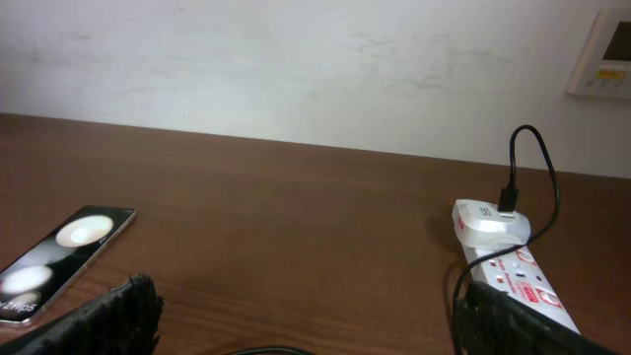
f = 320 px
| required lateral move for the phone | left |
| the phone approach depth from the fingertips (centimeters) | 16.2 |
